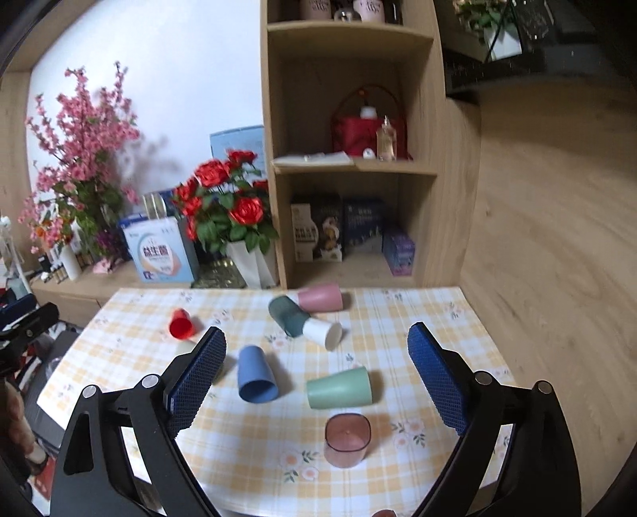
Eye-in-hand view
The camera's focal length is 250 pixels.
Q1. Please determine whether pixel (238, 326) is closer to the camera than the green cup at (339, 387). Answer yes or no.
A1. no

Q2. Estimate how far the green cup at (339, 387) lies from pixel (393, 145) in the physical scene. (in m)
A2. approximately 0.615m

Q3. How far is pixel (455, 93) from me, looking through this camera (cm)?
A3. approximately 42.7cm

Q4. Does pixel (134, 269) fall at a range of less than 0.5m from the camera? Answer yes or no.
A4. no

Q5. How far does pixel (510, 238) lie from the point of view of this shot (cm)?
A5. approximately 42.8cm

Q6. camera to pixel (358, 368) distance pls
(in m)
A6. approximately 0.398m

